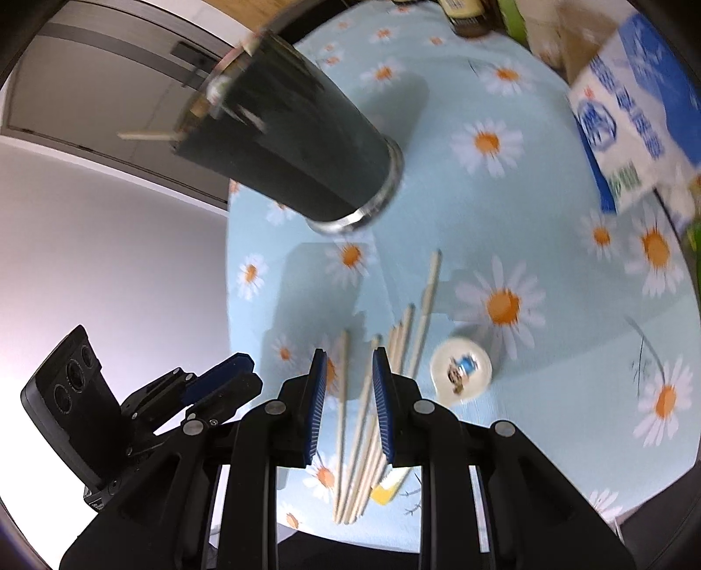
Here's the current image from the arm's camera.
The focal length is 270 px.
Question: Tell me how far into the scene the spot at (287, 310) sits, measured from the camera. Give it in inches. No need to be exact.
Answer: 11 in

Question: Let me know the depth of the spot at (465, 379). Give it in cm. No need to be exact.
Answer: 16 cm

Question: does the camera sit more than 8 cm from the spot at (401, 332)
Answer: yes

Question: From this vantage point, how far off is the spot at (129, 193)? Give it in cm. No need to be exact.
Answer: 109 cm

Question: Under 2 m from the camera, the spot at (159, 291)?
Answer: yes

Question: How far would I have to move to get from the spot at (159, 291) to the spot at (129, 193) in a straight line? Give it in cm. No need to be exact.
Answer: 63 cm

